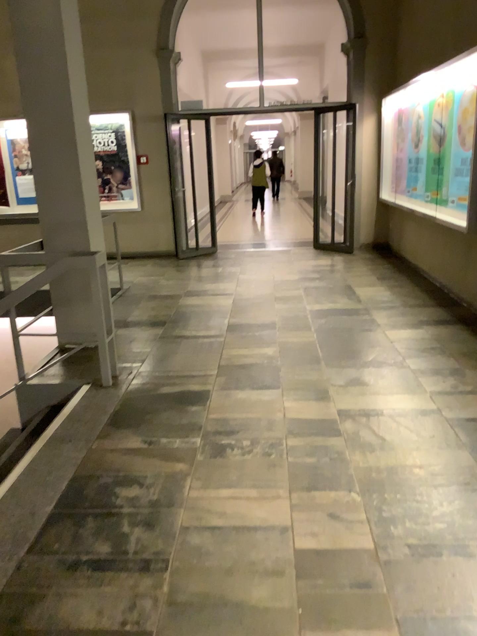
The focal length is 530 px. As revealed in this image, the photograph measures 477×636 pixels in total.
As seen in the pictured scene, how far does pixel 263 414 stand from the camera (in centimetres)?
306

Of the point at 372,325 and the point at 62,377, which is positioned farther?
the point at 372,325

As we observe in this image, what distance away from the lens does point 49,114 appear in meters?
3.87

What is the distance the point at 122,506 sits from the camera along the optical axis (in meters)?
2.28

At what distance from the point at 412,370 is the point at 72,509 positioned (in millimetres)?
2377

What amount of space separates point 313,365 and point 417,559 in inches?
76.2

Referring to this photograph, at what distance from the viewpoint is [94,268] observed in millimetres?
3516

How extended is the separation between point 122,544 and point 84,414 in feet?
4.09

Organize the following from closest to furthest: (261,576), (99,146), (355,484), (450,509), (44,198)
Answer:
(261,576), (450,509), (355,484), (44,198), (99,146)

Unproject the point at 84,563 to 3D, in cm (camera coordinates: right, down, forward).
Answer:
(-57, 94, 195)

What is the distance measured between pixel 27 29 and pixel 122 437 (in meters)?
2.93

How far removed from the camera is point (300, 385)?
3445mm

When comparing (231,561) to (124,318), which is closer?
(231,561)

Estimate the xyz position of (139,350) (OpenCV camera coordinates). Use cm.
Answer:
(-78, 31, 414)

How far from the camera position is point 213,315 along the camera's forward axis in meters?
4.92

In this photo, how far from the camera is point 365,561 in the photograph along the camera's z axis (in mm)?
1896

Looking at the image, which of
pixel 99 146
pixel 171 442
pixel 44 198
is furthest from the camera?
pixel 99 146

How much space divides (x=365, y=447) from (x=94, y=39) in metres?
3.85

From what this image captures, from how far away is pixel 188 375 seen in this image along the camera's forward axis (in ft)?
12.1

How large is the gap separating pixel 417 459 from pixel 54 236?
3.06 metres

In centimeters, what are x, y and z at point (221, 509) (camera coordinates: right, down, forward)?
(-7, 84, 223)

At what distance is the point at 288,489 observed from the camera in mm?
2336
